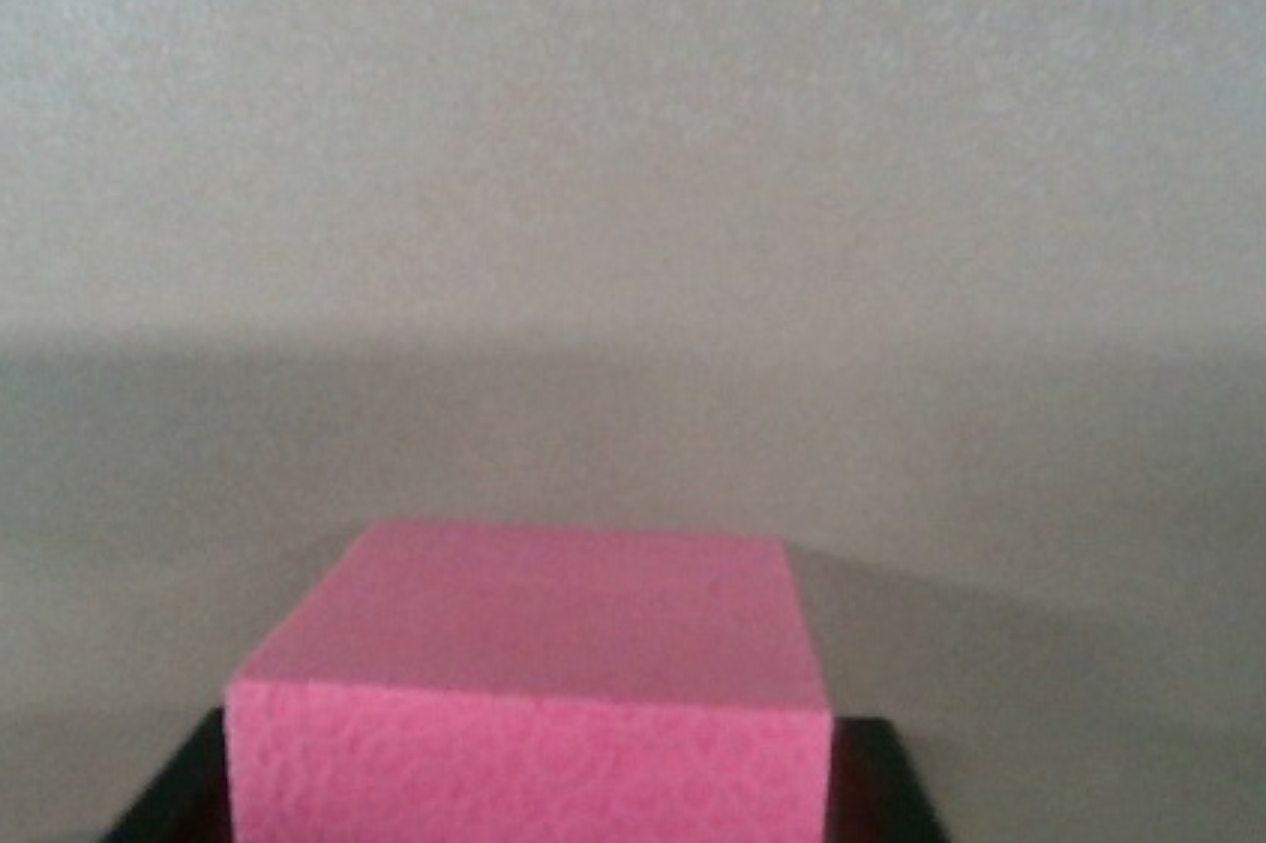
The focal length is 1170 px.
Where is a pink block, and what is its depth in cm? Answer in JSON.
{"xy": [532, 748], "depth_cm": 11.7}
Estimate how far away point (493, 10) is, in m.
0.160
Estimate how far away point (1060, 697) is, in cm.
17.0
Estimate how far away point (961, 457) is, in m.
0.166
